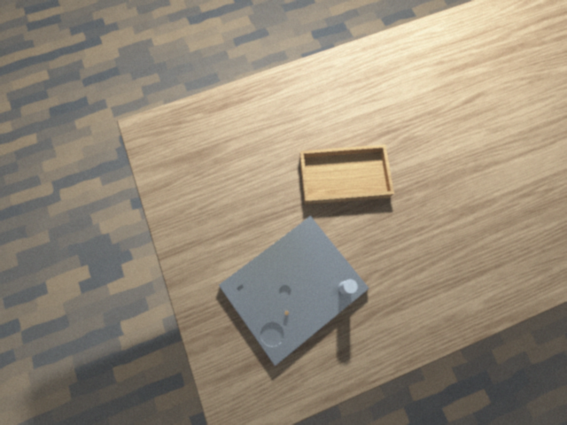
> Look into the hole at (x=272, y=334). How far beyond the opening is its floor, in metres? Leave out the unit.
0.007
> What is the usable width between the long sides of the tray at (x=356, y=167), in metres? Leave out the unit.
0.077
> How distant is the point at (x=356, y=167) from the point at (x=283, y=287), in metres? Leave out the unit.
0.230
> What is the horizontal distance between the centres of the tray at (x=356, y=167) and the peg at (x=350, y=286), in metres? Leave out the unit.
0.183
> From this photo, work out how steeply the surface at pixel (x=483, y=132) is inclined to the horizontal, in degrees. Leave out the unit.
0
